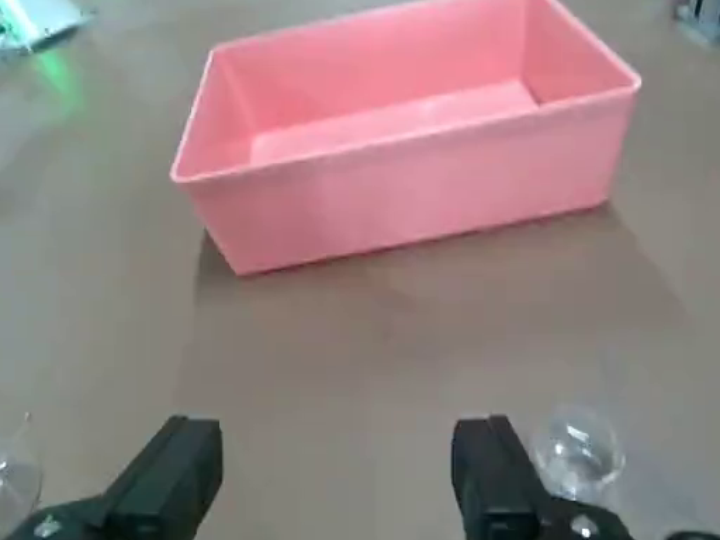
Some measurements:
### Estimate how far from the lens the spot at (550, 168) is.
About 38 centimetres

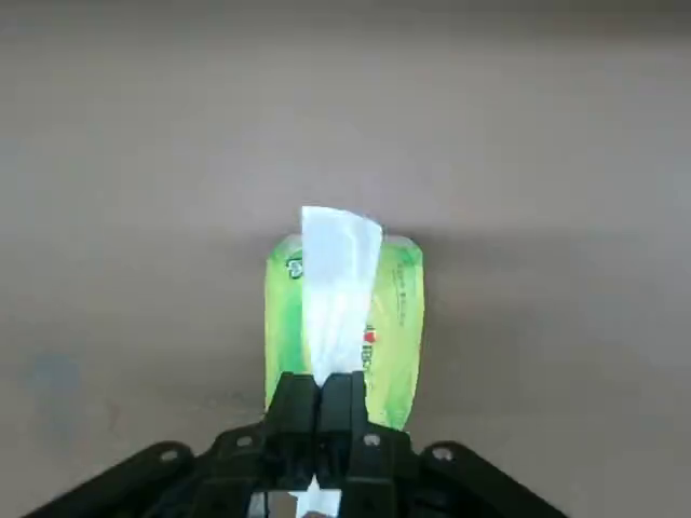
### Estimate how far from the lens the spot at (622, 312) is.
About 33 centimetres

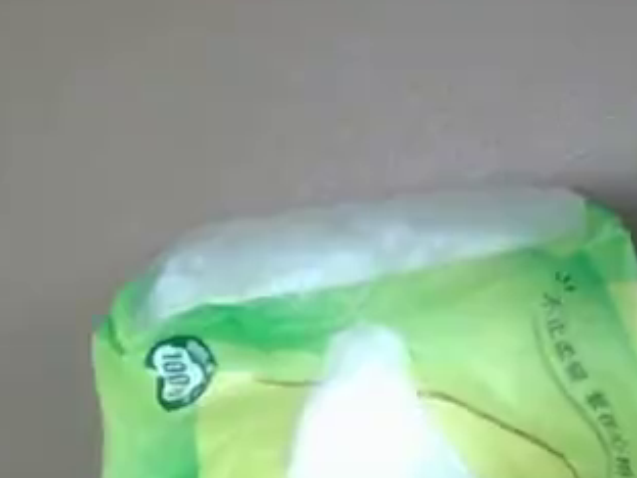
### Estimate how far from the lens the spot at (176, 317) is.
About 15 centimetres

